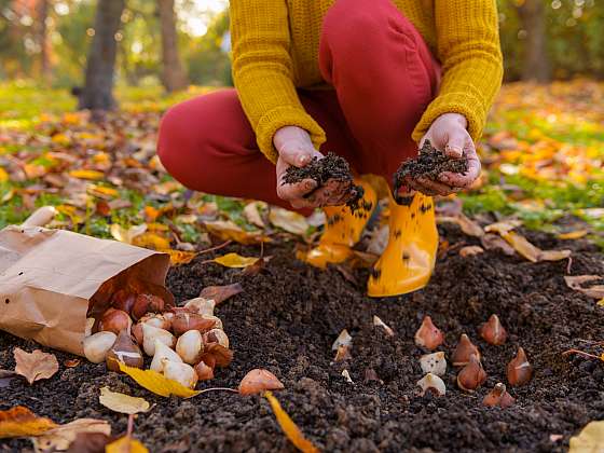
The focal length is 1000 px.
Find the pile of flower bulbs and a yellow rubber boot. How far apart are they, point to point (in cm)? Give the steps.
Pile of flower bulbs: pixel (159, 337), depth ~ 132.1 cm
Yellow rubber boot: pixel (407, 249), depth ~ 162.2 cm
Difference across the image ~ 37.4 cm
Depth difference = 162.2 - 132.1 = 30.1 cm
Straight-line distance = sqrt(difference across the image**2 + depth difference**2) = sqrt(37.4**2 + 30.1**2) = 48.0 cm
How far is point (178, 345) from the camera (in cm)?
131.0
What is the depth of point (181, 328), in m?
1.347
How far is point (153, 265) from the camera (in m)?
1.417
